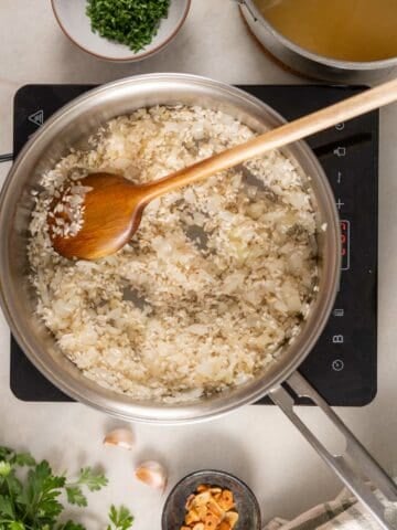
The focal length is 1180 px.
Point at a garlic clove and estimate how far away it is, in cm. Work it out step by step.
Pixel: (152, 474)
Edges: (139, 465), (165, 484)
Span in the image = √((165 − 139)² + (484 − 465)²) = 32 px
Physical span ≈ 3.1 cm
Depth = focal length × physical span ÷ span in the image = 1180 × 3.1 ÷ 32 = 114.3 cm
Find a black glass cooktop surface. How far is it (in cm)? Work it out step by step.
Pixel: (357, 224)
Edges: (17, 138), (374, 274)
Span in the image = √((374 − 17)² + (274 − 138)²) = 382 px
Physical span ≈ 35.2 cm
Depth = focal length × physical span ÷ span in the image = 1180 × 35.2 ÷ 382 = 108.7 cm
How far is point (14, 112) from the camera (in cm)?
109.3
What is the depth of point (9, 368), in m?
1.132
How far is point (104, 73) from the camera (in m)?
1.119
